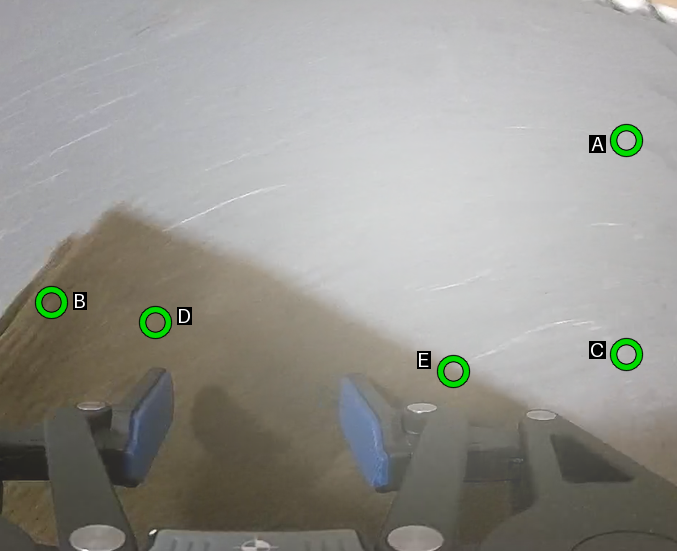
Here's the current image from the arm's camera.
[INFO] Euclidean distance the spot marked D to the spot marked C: 17.2 cm
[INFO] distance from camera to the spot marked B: 22.2 cm
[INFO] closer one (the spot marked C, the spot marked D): the spot marked C
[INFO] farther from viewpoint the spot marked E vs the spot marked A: the spot marked A
